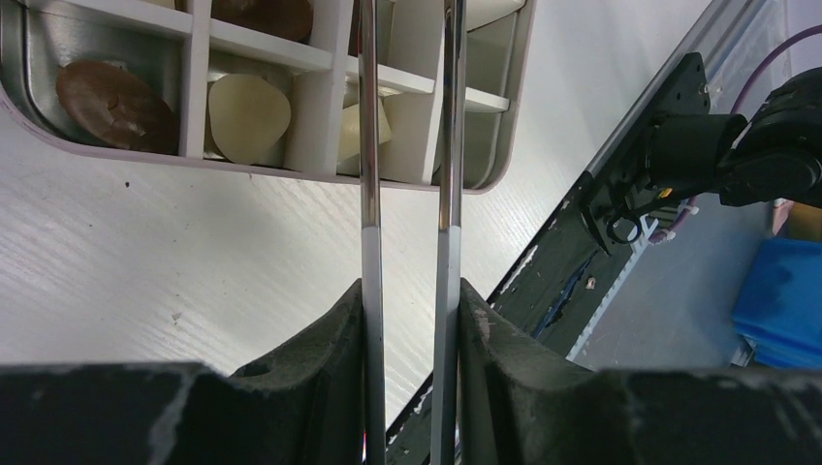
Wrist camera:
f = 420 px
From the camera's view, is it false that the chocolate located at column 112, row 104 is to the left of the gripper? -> No
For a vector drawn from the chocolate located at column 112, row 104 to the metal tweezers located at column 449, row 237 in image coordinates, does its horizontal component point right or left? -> Right
